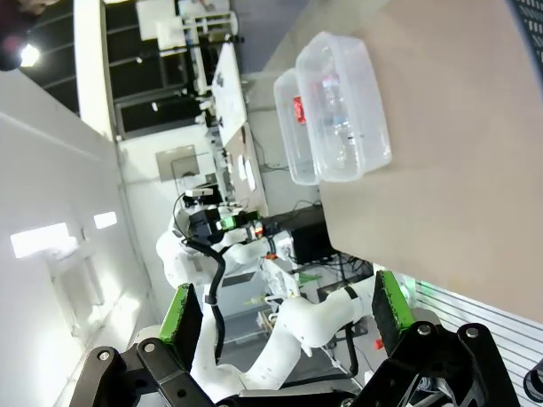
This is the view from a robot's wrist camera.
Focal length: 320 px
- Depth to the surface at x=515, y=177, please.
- 37.6 centimetres from the camera.
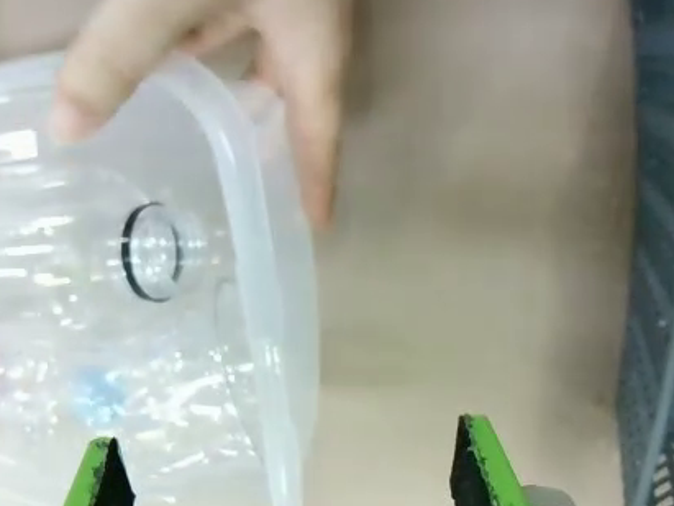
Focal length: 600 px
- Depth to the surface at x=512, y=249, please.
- 31.5 centimetres from the camera.
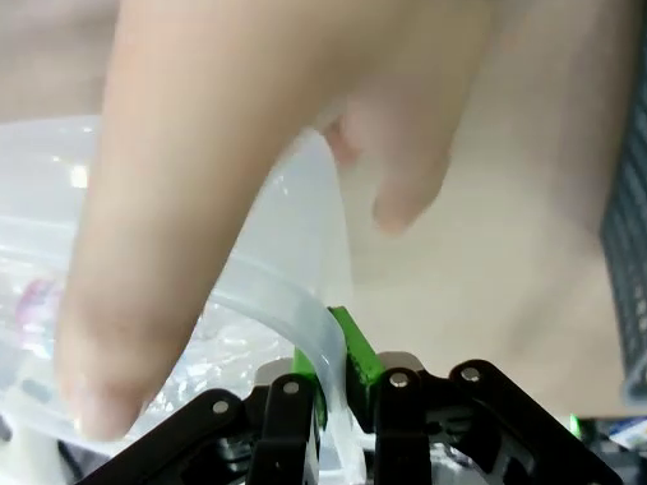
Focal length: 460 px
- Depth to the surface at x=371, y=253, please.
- 34.6 centimetres from the camera.
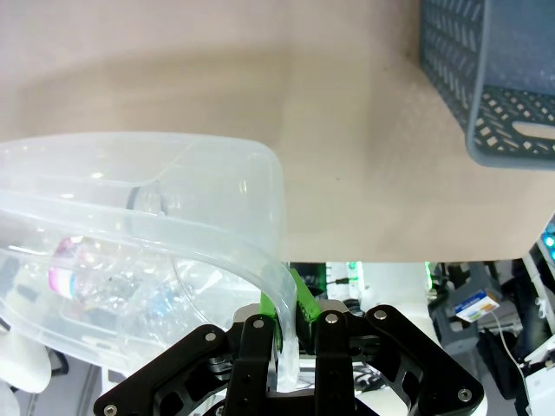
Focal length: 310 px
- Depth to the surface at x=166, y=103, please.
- 28.7 centimetres from the camera.
